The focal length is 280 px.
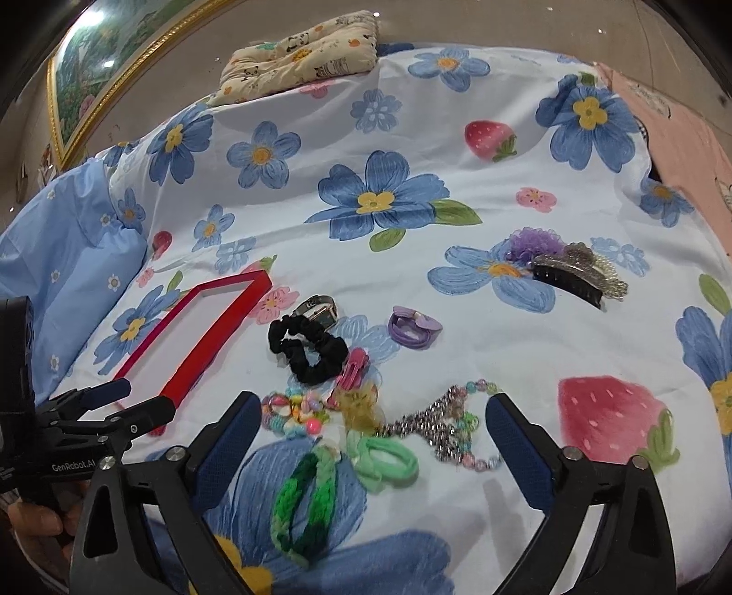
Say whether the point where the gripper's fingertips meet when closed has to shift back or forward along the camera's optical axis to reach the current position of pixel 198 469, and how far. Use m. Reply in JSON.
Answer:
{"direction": "back", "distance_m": 0.069}

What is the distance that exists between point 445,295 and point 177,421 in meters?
0.32

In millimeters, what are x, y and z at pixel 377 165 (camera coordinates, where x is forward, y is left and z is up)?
(545, -11, 317)

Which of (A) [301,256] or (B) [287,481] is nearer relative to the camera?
(B) [287,481]

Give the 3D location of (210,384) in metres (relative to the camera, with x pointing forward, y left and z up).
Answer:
(0.277, 0.184, -0.080)

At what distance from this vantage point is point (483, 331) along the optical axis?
0.788 feet

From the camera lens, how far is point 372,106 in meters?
0.49

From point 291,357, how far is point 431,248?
0.789 ft

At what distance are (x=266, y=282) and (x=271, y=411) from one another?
0.801 ft

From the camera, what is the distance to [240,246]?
0.54 m

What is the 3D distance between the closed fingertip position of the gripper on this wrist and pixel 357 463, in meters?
0.07

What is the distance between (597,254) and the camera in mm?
300

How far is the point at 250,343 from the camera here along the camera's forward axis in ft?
1.05

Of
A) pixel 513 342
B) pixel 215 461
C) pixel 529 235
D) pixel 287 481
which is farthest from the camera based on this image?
pixel 529 235

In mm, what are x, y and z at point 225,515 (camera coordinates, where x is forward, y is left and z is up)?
(145, 106, -146)

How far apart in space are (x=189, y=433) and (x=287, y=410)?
0.12 meters

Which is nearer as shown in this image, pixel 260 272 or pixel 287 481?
pixel 287 481

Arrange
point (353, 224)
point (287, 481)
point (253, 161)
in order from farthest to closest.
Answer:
point (253, 161) → point (353, 224) → point (287, 481)

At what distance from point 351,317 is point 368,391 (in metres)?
0.13

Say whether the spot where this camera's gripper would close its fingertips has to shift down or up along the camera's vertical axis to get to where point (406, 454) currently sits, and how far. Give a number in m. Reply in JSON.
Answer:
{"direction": "down", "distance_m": 0.055}

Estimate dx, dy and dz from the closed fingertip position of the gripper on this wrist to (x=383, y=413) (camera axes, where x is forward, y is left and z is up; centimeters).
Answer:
(7.8, -0.8, -3.9)

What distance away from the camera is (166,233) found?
66.3cm

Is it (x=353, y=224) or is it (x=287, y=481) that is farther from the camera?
(x=353, y=224)

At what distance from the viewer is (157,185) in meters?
0.58

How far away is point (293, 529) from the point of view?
0.14m

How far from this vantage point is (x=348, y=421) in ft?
0.62

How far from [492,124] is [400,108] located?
0.20 metres
